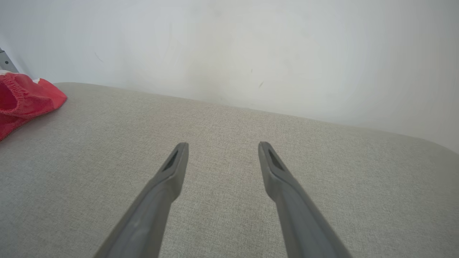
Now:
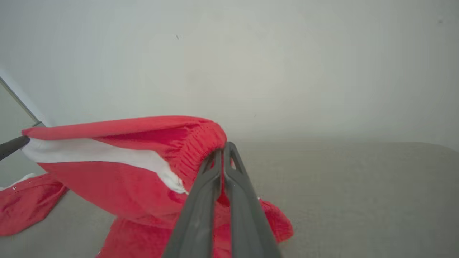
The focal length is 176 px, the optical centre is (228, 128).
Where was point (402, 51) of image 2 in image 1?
[416, 34]
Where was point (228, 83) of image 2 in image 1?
[232, 34]
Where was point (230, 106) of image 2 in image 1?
[229, 63]
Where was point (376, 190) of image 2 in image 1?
[376, 158]
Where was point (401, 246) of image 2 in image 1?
[403, 208]
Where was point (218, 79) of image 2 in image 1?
[222, 26]
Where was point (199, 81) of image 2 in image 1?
[199, 26]
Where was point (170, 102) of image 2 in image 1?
[159, 46]
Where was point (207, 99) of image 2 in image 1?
[204, 50]
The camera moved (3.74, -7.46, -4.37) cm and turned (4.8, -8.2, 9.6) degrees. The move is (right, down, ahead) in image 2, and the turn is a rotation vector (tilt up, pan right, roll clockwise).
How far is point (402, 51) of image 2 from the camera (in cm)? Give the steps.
Same point in image 1: (416, 34)
Lens distortion: too large to triangulate
Depth ≈ 33.4 cm
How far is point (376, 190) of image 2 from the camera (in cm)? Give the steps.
Same point in image 1: (376, 158)
Lens distortion: too large to triangulate
Depth ≈ 27.5 cm
